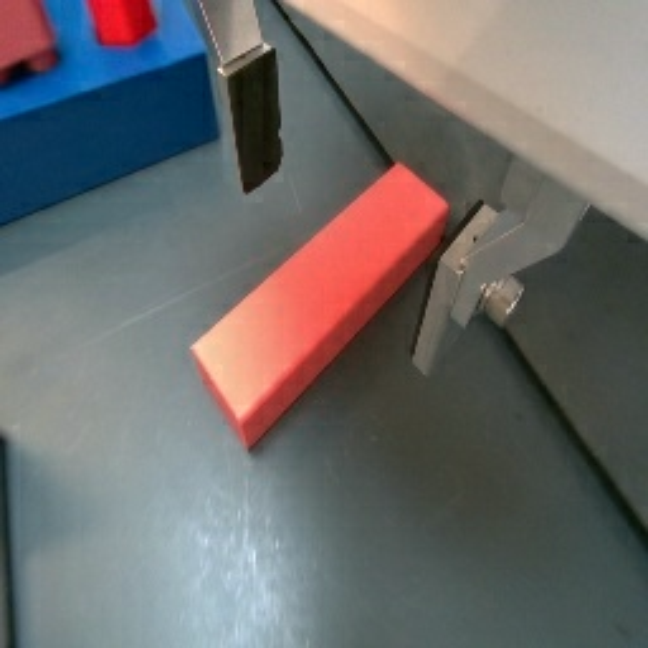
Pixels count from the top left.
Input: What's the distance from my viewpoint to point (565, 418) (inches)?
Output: Its depth is about 7.9 inches.
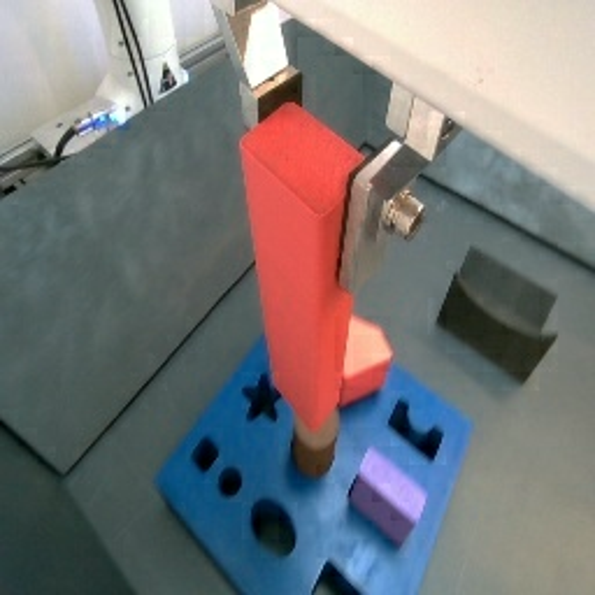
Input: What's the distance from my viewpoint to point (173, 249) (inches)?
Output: Its depth is about 18.5 inches.
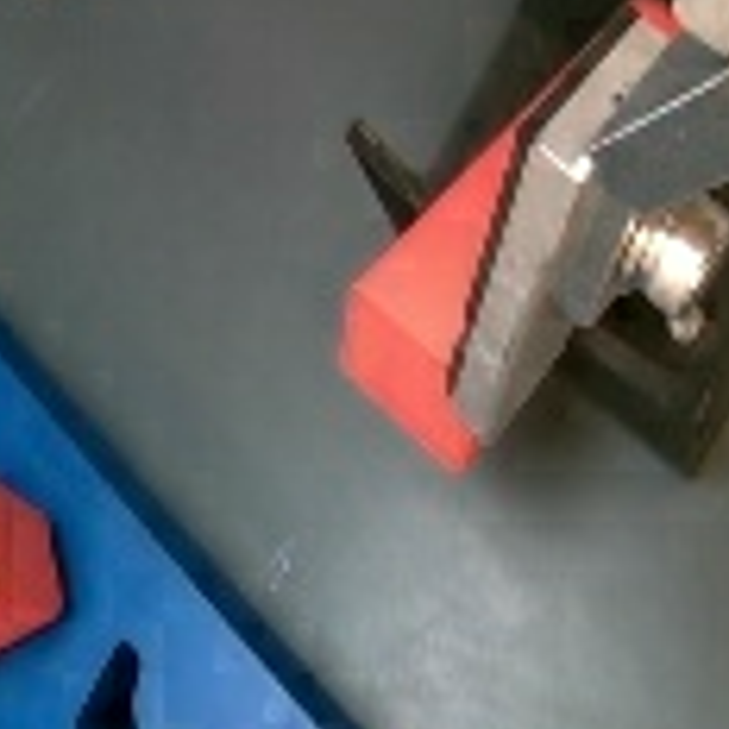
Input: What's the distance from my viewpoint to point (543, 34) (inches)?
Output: Its depth is about 14.8 inches.
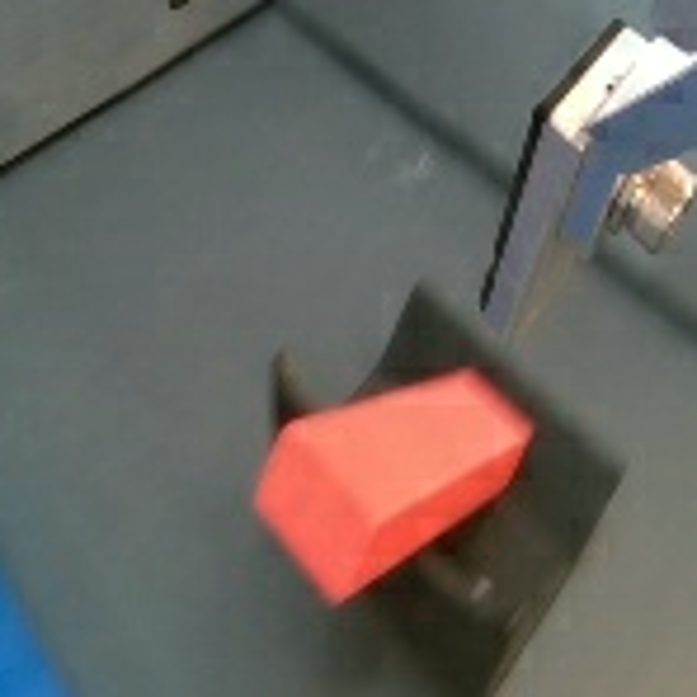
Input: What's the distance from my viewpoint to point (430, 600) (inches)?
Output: Its depth is about 11.6 inches.
